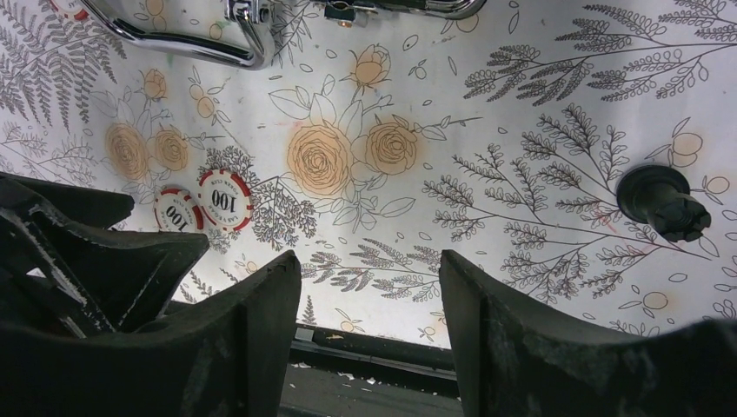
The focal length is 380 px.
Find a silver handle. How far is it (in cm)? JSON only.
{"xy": [218, 54], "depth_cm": 19.5}
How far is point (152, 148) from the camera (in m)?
0.243
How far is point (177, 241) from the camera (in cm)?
21.2
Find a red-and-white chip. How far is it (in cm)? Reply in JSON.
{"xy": [223, 195], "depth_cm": 23.2}
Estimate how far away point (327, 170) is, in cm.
20.4
